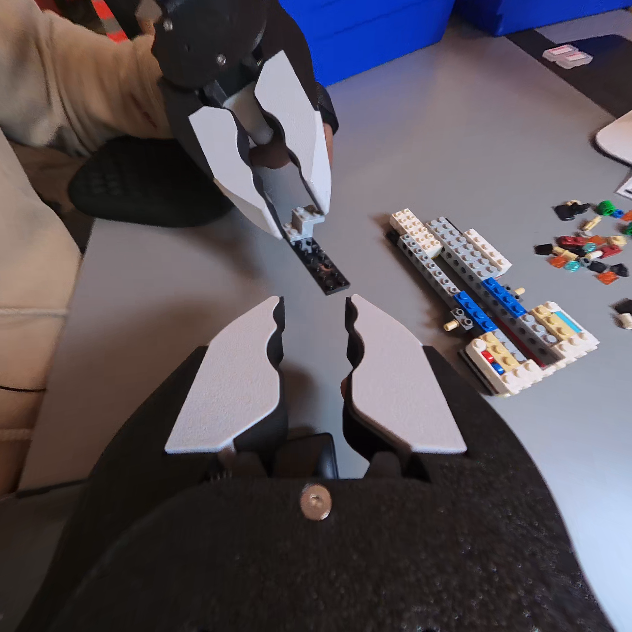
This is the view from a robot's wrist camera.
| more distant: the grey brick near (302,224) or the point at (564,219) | The point at (564,219). |
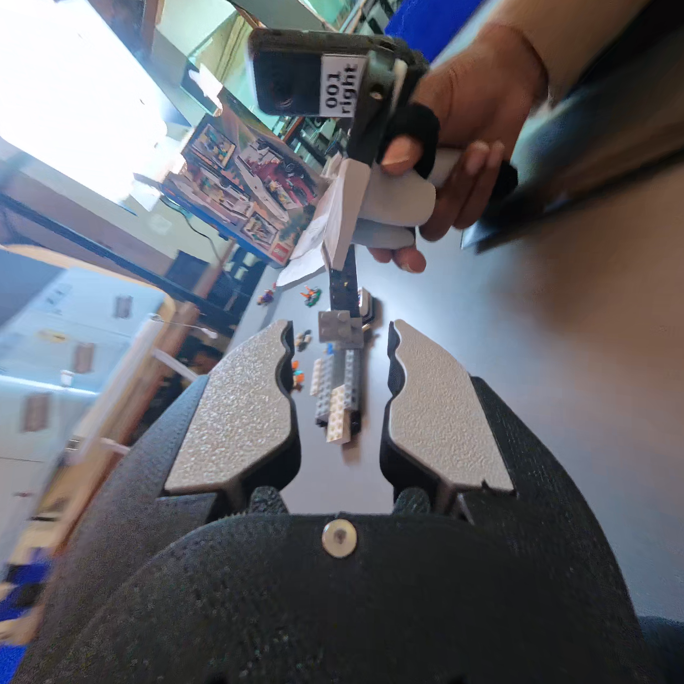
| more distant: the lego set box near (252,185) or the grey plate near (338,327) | The lego set box. |
